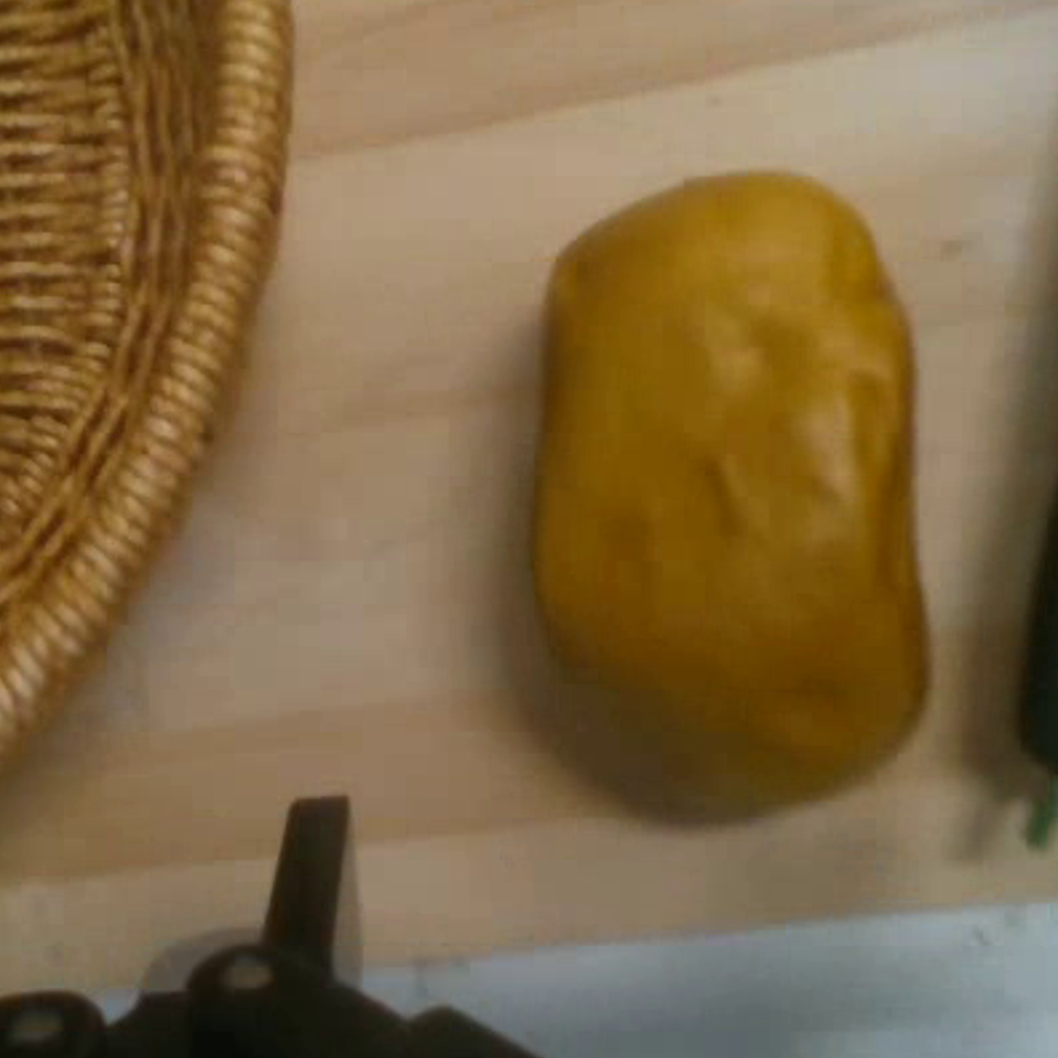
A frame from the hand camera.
the potato at (728, 492) how wide Answer: approximately 5.2cm
The potato at (728, 492) — depth? Answer: approximately 22.1cm
Check the length of the potato at (728, 492). Answer: approximately 9.3cm
